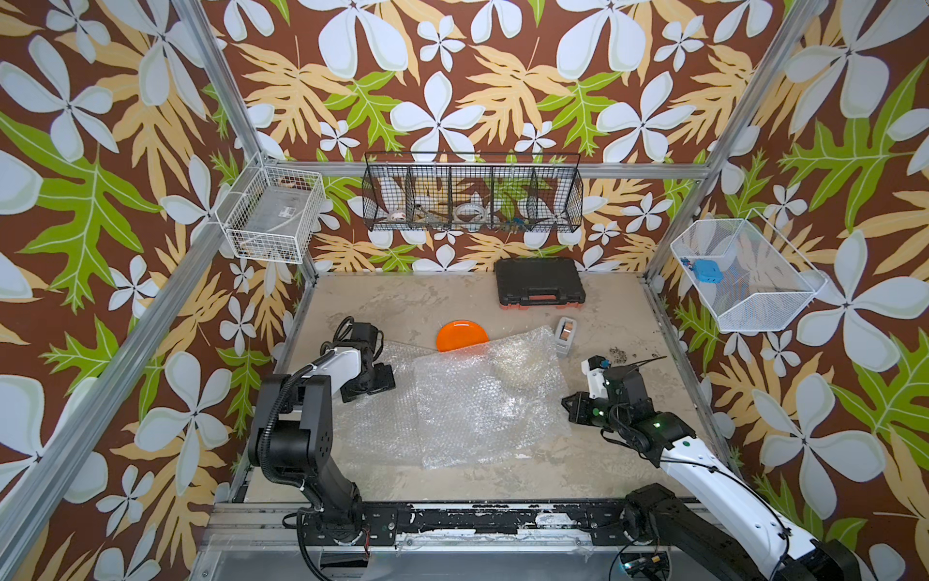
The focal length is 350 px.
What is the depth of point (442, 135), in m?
0.896
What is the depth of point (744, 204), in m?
0.856
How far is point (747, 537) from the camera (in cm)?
45.2
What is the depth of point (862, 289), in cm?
59.1
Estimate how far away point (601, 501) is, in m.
0.805
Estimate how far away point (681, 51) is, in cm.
75.7
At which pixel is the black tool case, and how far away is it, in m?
(526, 283), 1.208 m
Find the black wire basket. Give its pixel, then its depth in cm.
(410, 192), 98.3 cm
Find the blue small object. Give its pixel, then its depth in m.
(709, 270), 0.874 m
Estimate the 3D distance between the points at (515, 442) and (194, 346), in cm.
71.2
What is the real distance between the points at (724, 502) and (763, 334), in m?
0.491
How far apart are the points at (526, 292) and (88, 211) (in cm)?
94.7
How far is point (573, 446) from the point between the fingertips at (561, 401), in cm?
12.7
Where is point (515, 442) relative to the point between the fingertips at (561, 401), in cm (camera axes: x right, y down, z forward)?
-10.8, 9.7, -0.2
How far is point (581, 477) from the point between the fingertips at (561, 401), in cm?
18.0
